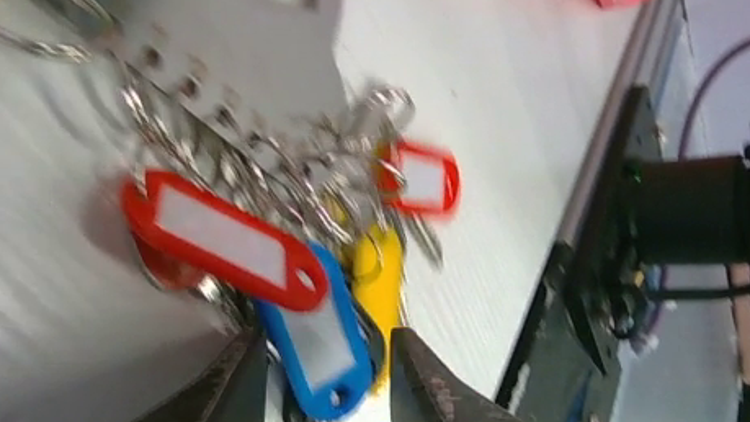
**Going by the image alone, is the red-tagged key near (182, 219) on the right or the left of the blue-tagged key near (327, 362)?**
left

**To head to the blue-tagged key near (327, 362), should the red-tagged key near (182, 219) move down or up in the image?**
down

